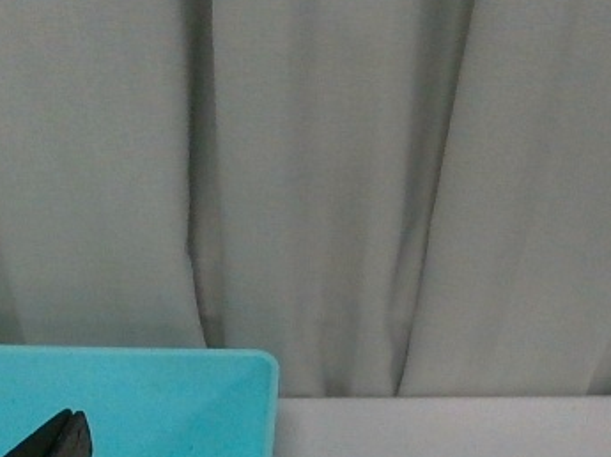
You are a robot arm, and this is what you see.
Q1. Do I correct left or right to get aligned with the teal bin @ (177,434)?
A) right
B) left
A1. B

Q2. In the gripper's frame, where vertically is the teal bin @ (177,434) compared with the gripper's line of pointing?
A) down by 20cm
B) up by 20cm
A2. A

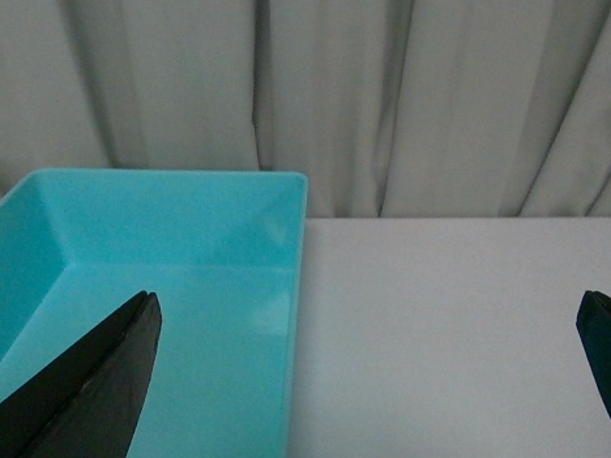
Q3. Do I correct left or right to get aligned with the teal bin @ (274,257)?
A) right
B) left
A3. B

